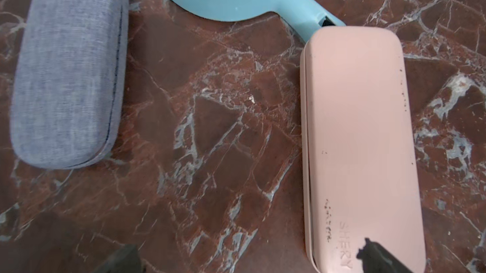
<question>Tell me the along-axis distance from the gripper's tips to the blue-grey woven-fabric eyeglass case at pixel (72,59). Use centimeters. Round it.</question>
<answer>Approx. 9 cm.</answer>
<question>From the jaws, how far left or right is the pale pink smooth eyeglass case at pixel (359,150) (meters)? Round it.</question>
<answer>Right by 0.07 m.</answer>
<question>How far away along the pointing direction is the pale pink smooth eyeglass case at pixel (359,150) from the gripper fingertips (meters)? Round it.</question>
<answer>Approx. 0.06 m.</answer>
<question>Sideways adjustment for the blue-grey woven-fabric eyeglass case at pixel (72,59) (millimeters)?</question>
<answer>Left by 121 mm.</answer>
